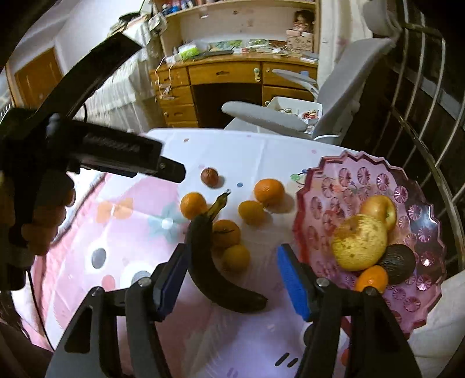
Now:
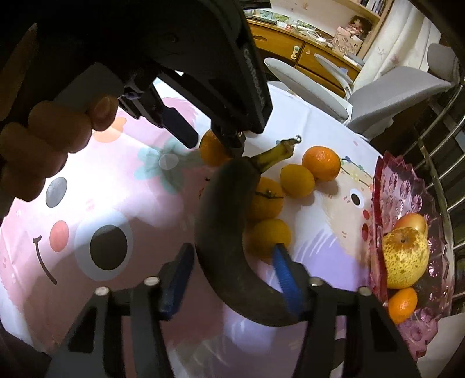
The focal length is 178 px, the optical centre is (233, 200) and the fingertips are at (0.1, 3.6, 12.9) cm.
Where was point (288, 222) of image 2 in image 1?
[249, 244]
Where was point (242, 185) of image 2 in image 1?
[200, 232]
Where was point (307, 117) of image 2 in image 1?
[264, 148]
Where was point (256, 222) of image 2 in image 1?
[224, 249]
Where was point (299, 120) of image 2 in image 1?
[256, 156]
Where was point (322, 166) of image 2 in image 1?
[264, 195]
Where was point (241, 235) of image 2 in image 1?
[212, 261]
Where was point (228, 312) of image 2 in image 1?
[216, 310]
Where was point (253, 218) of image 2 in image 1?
[221, 248]
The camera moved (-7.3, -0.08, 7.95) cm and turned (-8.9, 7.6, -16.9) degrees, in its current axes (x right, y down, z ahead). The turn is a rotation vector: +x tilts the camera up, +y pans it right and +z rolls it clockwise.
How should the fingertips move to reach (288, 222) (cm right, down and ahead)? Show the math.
In image 1: (249, 244)
Lens distortion: small
Without the rotation = (249, 244) rotated by (8.9, -7.6, 16.9) degrees = (216, 215)
Disparity in x = 216 - 288 = -72 px
Pixels from centre = 216 - 233 = -17 px
Depth = (focal length * move right - pixels from centre * move ahead) / disparity = (178 * (-7.3) - (-17) * 7.95) / (-72) = (-1299.4 - (-135.15)) / (-72) = -1164.25 / (-72) = 16.2 cm
Right of the camera: about 5.1 cm
Down from the camera: about 2.1 cm
From the fingertips = (right, down, depth) - fingertips = (5.1, 2.1, 16.2) - (0.1, 3.6, 12.9) = (5.0, -1.5, 3.3) cm
Between the fingers? no
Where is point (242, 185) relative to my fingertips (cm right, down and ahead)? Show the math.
In image 1: (200, 232)
Lens distortion: small
Without the rotation = (200, 232) rotated by (8.9, -7.6, 16.9) degrees = (172, 190)
Disparity in x = 172 - 242 = -70 px
Pixels from centre = 172 - 233 = -61 px
Depth = (focal length * move right - pixels from centre * move ahead) / disparity = (178 * (-7.3) - (-61) * 7.95) / (-70) = (-1299.4 - (-484.95)) / (-70) = -814.45 / (-70) = 11.6 cm
Right of the camera = (x - centre x) * depth / focal length = (242 - 233) * 11.6 / 178 = 0.6 cm
Down from the camera = (y - centre y) * depth / focal length = (185 - 200) * 11.6 / 178 = -1.0 cm
From the fingertips = (right, down, depth) - fingertips = (0.6, -1.0, 11.6) - (0.1, 3.6, 12.9) = (0.5, -4.6, -1.3) cm
Between the fingers? no
